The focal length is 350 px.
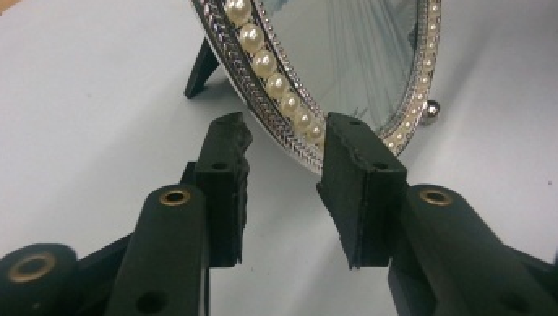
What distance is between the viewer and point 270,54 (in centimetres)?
8.8

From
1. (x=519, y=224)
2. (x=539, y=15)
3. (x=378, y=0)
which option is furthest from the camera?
(x=539, y=15)

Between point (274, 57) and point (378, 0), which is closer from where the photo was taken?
point (274, 57)

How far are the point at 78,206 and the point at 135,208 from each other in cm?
3.1

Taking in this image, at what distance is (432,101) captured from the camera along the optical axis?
179 millimetres

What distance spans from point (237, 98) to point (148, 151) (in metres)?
0.059

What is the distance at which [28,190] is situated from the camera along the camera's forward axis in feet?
0.590

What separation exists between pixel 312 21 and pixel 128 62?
0.175 metres

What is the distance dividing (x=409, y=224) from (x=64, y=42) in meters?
0.279

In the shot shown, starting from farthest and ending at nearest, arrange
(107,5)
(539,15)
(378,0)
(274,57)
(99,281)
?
(107,5) > (539,15) > (378,0) > (274,57) > (99,281)

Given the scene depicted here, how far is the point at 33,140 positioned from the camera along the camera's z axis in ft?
0.656

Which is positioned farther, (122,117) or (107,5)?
(107,5)

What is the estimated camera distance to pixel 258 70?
3.46 inches

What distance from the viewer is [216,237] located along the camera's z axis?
79mm

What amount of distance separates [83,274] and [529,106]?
0.214 metres

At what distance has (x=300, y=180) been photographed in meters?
0.172

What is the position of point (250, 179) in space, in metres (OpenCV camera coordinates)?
(-0.014, 0.010, 0.174)

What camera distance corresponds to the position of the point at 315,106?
0.102 m

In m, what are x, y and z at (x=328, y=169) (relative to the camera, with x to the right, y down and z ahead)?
(0.013, 0.003, 0.097)

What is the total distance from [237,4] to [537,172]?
0.520 ft

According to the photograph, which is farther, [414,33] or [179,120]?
[179,120]

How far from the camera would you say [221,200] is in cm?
7.7

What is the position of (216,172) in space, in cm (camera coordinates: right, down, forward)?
(-1.4, 0.3, 7.6)
